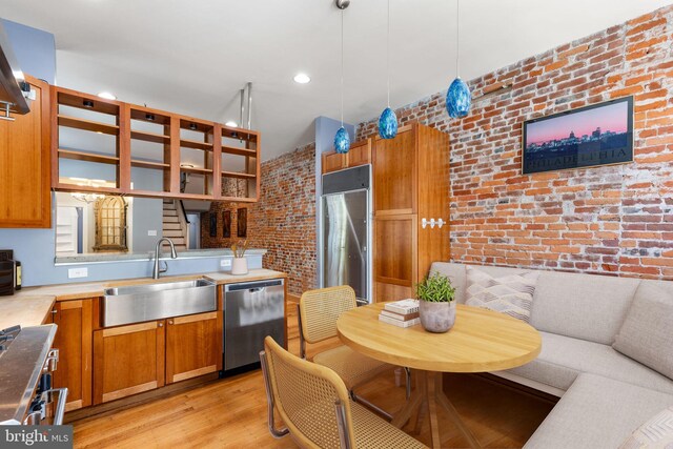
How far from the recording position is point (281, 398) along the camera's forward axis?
1.16m

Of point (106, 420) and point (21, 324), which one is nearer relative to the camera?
point (21, 324)

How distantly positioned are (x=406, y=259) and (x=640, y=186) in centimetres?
184

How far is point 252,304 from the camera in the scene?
2.81 meters

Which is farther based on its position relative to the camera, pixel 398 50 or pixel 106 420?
pixel 398 50

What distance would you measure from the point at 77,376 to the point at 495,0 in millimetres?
3720

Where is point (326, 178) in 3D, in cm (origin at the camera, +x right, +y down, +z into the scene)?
(-13, -62, 425)

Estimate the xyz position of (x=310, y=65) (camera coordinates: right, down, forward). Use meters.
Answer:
(-0.24, -1.50, 3.01)

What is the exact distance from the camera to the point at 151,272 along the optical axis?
2891 millimetres

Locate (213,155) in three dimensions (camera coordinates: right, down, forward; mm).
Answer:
(-1229, -696, 3203)

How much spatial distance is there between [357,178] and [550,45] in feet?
6.97

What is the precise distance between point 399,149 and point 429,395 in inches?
91.3

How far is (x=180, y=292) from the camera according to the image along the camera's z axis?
2453 millimetres

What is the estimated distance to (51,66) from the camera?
2494 millimetres

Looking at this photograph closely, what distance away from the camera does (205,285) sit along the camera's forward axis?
2.80 metres

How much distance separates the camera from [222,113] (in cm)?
423

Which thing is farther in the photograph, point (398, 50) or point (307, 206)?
point (307, 206)

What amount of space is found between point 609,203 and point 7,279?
4232mm

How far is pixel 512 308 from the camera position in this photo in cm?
245

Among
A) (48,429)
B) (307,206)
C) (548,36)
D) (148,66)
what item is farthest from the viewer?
(307,206)

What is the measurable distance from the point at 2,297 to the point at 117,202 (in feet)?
18.9

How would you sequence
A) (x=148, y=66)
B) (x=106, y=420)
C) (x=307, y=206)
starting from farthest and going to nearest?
1. (x=307, y=206)
2. (x=148, y=66)
3. (x=106, y=420)

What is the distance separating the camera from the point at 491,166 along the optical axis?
310 centimetres
